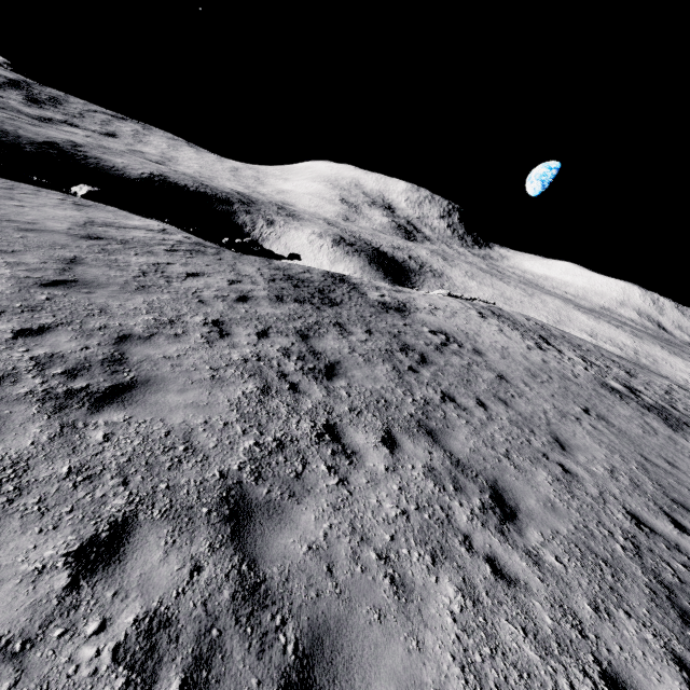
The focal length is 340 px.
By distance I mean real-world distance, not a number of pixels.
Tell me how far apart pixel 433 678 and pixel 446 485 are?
2.71 m

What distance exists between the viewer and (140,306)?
745cm

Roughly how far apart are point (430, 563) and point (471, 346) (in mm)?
11597

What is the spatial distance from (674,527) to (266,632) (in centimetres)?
773

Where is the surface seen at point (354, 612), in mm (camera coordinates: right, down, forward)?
(81, 2381, 3066)

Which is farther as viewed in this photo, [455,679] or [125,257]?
[125,257]

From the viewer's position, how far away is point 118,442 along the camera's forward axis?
3.87 metres

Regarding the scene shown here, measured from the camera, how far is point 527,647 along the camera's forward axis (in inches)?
130

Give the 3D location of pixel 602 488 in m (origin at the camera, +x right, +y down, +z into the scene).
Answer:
(5.12, 2.86, 6.86)

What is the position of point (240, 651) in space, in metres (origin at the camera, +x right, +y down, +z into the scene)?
(-0.76, 2.23, 2.51)

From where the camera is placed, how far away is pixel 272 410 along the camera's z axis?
18.4 feet

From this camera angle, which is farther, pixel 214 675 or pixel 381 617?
pixel 381 617

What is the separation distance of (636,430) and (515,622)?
11.1 meters

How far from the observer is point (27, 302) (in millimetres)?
5941

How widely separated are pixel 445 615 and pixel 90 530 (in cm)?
332

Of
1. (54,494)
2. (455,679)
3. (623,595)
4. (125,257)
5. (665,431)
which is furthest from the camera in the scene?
(665,431)

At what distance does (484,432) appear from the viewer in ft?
24.5

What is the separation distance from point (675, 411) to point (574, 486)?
48.1 feet

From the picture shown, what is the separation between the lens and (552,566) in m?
4.41

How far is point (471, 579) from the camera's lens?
151 inches

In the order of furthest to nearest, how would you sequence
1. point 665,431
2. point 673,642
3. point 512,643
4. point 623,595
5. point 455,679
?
point 665,431
point 623,595
point 673,642
point 512,643
point 455,679

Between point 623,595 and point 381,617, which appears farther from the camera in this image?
point 623,595

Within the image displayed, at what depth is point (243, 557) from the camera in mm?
3162
